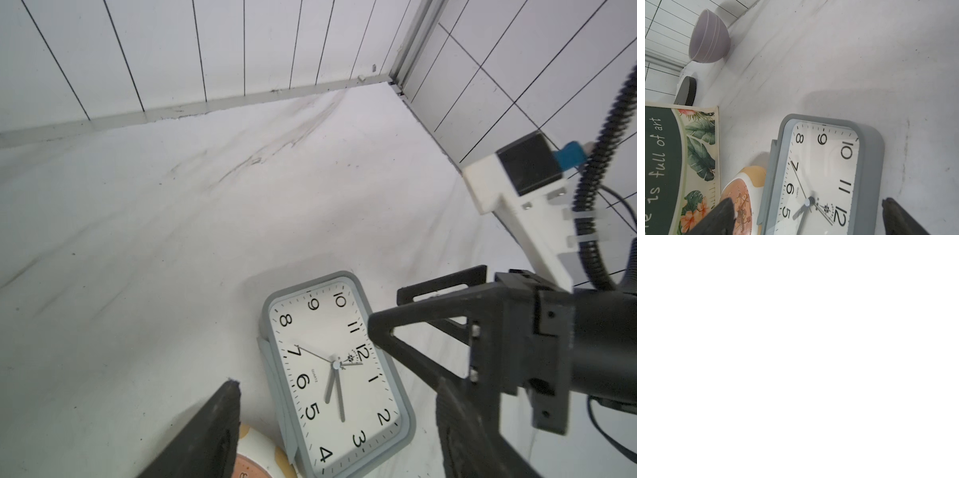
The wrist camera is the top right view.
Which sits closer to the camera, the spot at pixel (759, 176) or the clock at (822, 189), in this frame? The clock at (822, 189).
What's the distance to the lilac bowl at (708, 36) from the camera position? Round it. 36 centimeters.
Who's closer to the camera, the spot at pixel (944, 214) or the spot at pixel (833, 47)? The spot at pixel (944, 214).
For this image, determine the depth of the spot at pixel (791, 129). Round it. 19 centimeters.
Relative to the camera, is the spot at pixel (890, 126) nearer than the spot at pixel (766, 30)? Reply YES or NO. YES.
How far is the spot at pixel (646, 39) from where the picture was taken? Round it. 59 centimeters.
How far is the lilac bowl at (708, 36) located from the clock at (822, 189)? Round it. 37 centimeters.
